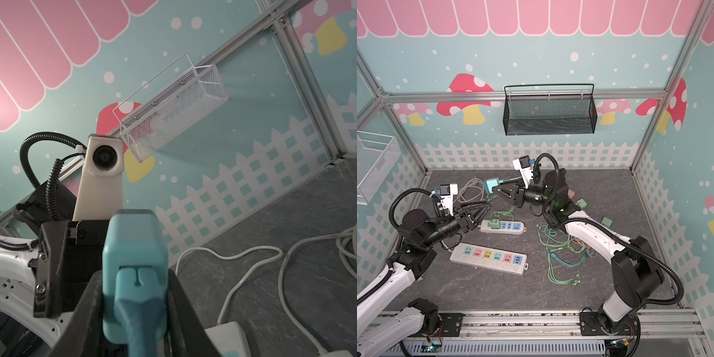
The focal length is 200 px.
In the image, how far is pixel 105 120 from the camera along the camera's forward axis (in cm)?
58.0

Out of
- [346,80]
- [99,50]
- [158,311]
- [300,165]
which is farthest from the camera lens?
[300,165]

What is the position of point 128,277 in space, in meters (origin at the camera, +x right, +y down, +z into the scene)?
(-0.019, 0.034, 0.073)

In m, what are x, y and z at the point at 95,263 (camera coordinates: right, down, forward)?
(-0.073, 0.070, 0.166)

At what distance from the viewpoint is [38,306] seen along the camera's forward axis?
4.95 inches

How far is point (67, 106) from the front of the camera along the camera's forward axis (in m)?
0.55

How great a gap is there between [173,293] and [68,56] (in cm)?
65.8

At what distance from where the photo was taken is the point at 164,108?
44.6cm

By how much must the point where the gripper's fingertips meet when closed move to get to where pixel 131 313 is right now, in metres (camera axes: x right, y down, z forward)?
(0.006, -0.004, -0.026)

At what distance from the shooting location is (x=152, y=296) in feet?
0.23

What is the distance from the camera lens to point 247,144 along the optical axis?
678 millimetres

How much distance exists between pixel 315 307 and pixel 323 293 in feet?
0.09

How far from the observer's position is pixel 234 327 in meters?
0.39

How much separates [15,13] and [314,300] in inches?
36.59

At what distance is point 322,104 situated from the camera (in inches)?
25.82

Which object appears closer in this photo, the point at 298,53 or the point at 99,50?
the point at 99,50

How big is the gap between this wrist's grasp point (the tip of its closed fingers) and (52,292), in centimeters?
8.0

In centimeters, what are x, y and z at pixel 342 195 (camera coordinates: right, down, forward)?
(36.4, 3.6, 55.5)

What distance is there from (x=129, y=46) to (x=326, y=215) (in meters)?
0.63

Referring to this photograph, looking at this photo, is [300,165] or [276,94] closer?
[276,94]

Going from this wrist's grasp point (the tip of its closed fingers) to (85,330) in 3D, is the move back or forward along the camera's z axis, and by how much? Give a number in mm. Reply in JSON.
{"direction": "back", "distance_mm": 34}

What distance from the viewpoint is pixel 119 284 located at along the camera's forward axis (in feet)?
0.23

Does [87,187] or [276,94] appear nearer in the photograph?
[87,187]

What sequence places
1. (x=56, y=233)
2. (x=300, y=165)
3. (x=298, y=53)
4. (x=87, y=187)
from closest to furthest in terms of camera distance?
1. (x=56, y=233)
2. (x=87, y=187)
3. (x=298, y=53)
4. (x=300, y=165)

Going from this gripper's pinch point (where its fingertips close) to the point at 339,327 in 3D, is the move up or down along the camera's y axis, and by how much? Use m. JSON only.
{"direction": "down", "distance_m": 0.157}

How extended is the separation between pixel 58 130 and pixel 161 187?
37.2cm

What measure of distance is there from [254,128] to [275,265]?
367mm
